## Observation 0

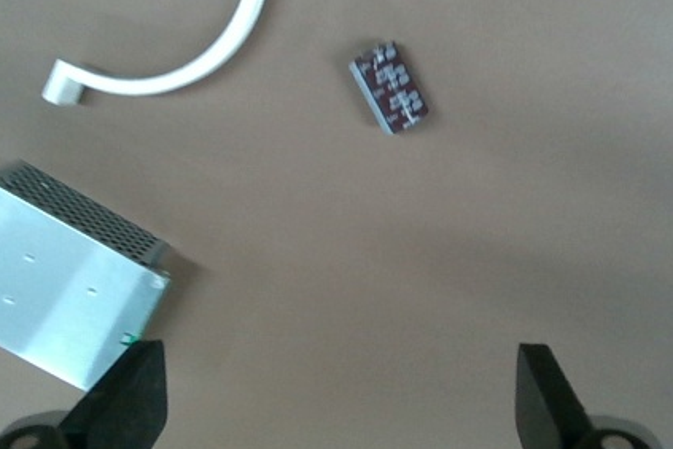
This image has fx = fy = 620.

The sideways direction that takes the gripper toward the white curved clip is left.
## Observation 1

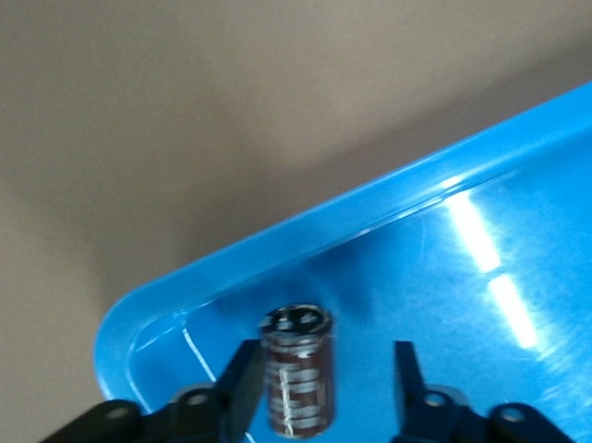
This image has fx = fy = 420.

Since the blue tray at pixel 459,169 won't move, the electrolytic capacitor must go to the right in the image to meet it.
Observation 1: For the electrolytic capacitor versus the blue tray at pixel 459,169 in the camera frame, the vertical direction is down.
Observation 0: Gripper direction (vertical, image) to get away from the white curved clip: down.
